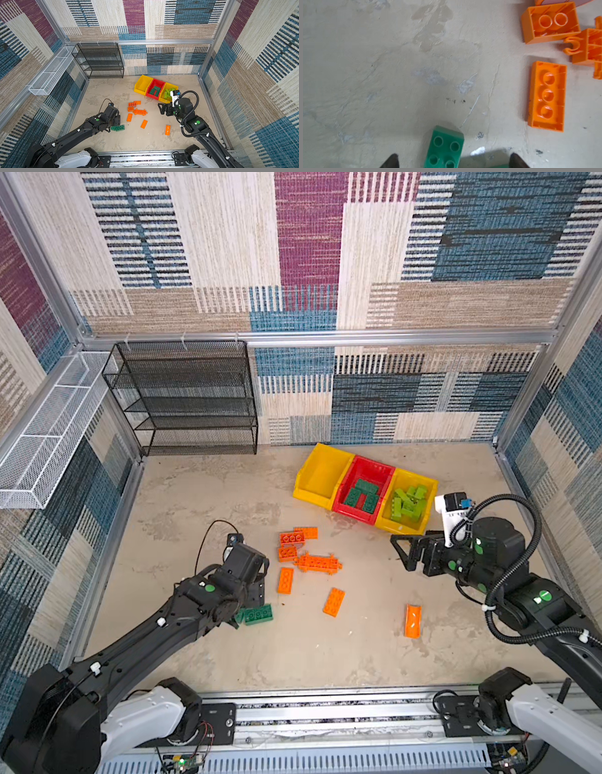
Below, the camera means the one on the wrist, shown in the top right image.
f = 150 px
Does the upturned brick at pixel (547,96) lie left or right of the jaws? Compared with the jaws, the upturned brick at pixel (547,96) is off to the right.
If the hand keeps moving straight where it points, how far until the fingertips are level with the upturned brick at pixel (547,96)? No need to be exact. In the pointing direction, the distance still to close between the jaws and the upturned brick at pixel (547,96) is 7 cm.
